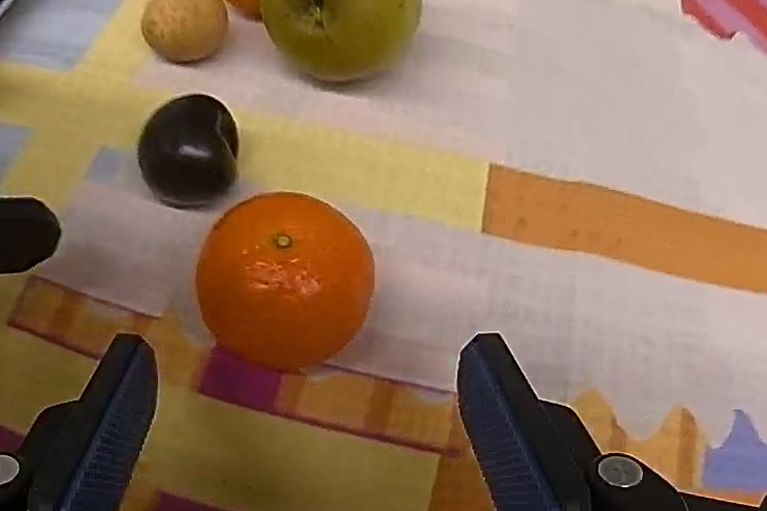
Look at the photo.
Moving at the same steady speed straight from the camera, which could the gripper reach first, the small tan nut-like fruit at column 185, row 21 or the round orange at column 283, row 273?
A) the small tan nut-like fruit B) the round orange
Answer: B
If someone accidentally deleted half the image and the small tan nut-like fruit at column 185, row 21 survived, which half went, right or left?
A) right B) left
Answer: A
If a horizontal line sweeps up the photo from its bottom edge, which would it touch first, the round orange at column 283, row 273 or the small tan nut-like fruit at column 185, row 21?
A) the round orange B) the small tan nut-like fruit
Answer: A
